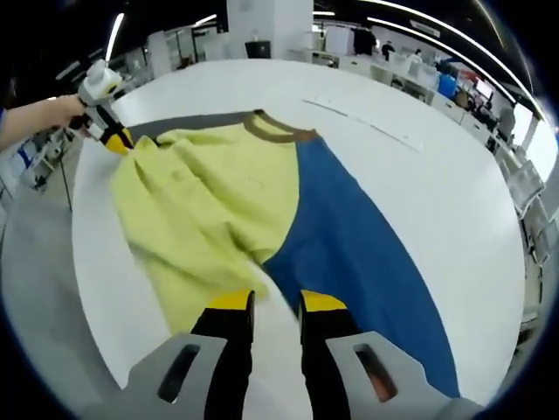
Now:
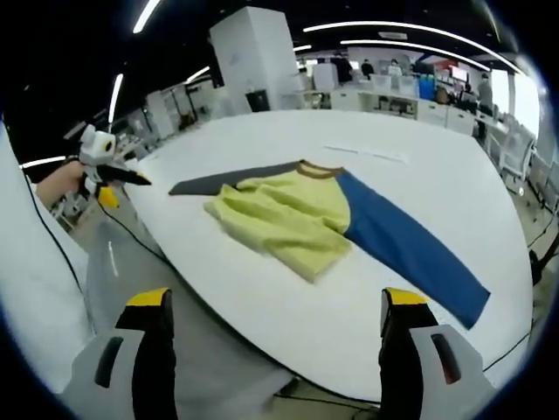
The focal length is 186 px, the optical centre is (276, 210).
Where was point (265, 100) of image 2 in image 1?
[267, 51]
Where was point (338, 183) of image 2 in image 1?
[297, 154]
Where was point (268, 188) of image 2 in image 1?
[184, 147]
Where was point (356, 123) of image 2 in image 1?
[359, 87]
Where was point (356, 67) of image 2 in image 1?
[377, 45]
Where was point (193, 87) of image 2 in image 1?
[200, 31]
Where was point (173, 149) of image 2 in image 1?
[147, 89]
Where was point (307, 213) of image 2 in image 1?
[217, 200]
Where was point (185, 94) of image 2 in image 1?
[190, 38]
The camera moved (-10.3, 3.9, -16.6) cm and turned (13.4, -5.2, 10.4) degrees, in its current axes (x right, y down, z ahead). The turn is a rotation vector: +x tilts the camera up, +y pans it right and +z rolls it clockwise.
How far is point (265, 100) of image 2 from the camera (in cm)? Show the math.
Same point in image 1: (267, 51)
Lens distortion: too large to triangulate
Depth by eye ≈ 254.1 cm
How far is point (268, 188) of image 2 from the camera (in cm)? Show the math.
Same point in image 1: (184, 147)
Lens distortion: too large to triangulate
Depth by eye ≈ 42.3 cm
